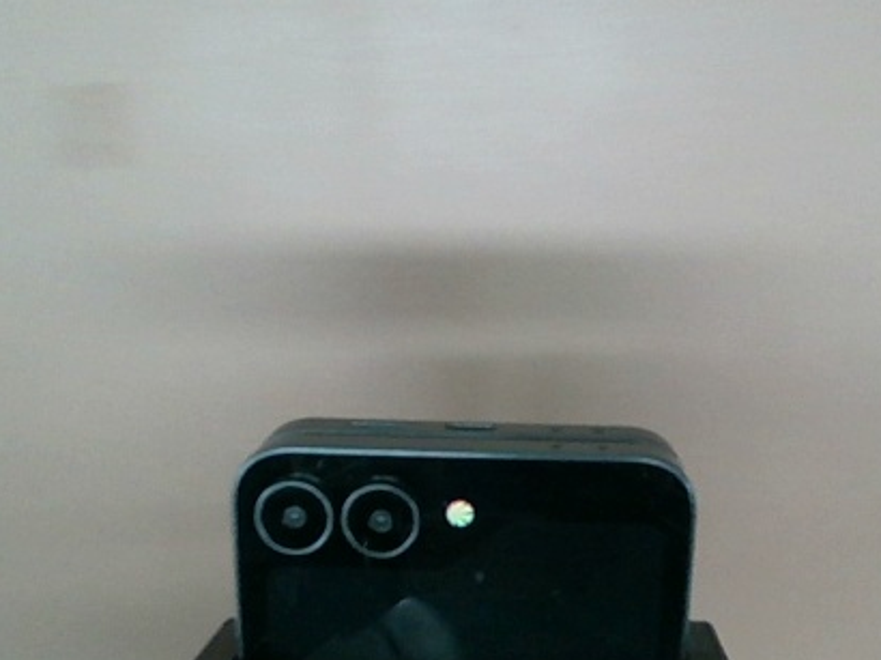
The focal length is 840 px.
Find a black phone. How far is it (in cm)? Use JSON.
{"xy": [463, 594], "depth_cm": 13.2}
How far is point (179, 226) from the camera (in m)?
0.302
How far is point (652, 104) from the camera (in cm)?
30.3
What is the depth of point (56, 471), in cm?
31.9
